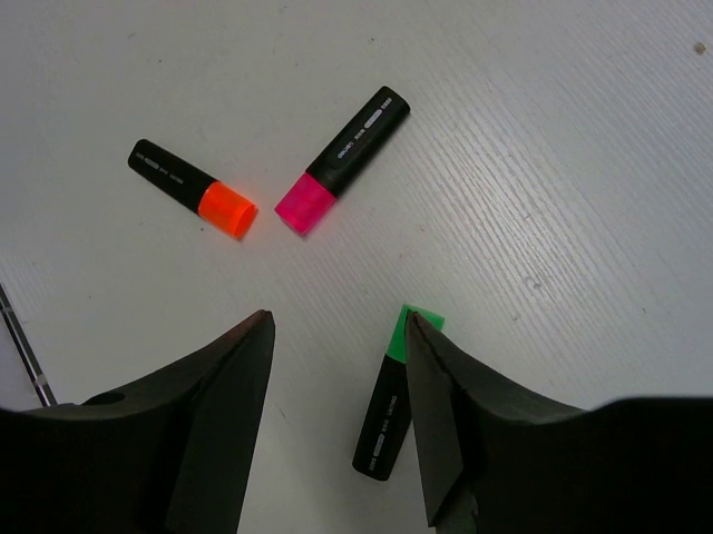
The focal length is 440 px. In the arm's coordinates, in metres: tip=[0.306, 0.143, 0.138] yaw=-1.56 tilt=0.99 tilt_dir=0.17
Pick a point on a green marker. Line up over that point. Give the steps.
Green marker: at (387, 419)
Spot straight below the gripper: (391, 316)
Gap right in the picture ≈ -0.002 m
Gap up in the picture ≈ -0.061 m
Picture right, in the arm's axes = (cos(yaw), sin(yaw)) = (cos(-1.56), sin(-1.56)) = (0.011, -1.000)
Picture up, in the arm's axes = (-sin(yaw), cos(yaw)) = (1.000, 0.011)
Move = gap right × picture right + gap up × picture up = -0.002 × (0.011, -1.000) + (-0.061) × (1.000, 0.011) = (-0.061, 0.001) m
New position = tip + move = (0.306, 0.143) + (-0.061, 0.001) = (0.245, 0.144) m
Distance to move = √((-0.061)² + 0.001²) = 0.061 m
Already lined up (within 0.02 m)? 0.061 ≥ 0.02, so no
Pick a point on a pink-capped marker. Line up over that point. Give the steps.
Pink-capped marker: at (358, 144)
Spot straight below the gripper: (391, 316)
Gap right in the picture ≈ -0.019 m
Gap up in the picture ≈ 0.106 m
Picture right, in the arm's axes = (cos(yaw), sin(yaw)) = (cos(-1.56), sin(-1.56)) = (0.011, -1.000)
Picture up, in the arm's axes = (-sin(yaw), cos(yaw)) = (1.000, 0.011)
Move = gap right × picture right + gap up × picture up = -0.019 × (0.011, -1.000) + 0.106 × (1.000, 0.011) = (0.106, 0.020) m
New position = tip + move = (0.306, 0.143) + (0.106, 0.020) = (0.412, 0.163) m
Distance to move = √(0.106² + 0.020²) = 0.108 m
Already lined up (within 0.02 m)? 0.108 ≥ 0.02, so no
